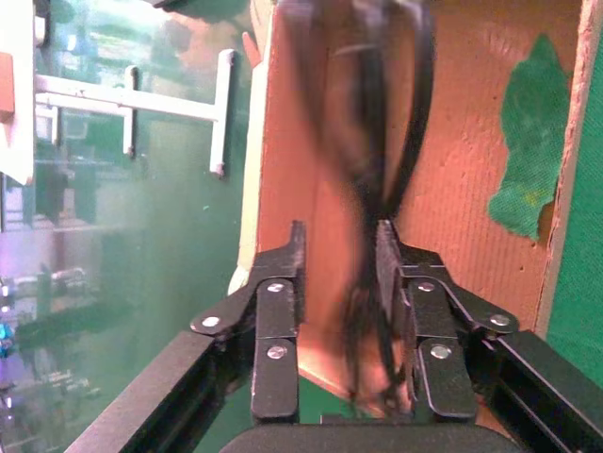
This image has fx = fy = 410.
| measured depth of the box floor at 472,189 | 0.226 meters |
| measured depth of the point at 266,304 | 0.110 meters |
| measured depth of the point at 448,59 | 0.229 meters |
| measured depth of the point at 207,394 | 0.097 meters |
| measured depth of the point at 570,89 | 0.190 meters |
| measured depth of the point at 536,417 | 0.088 meters |
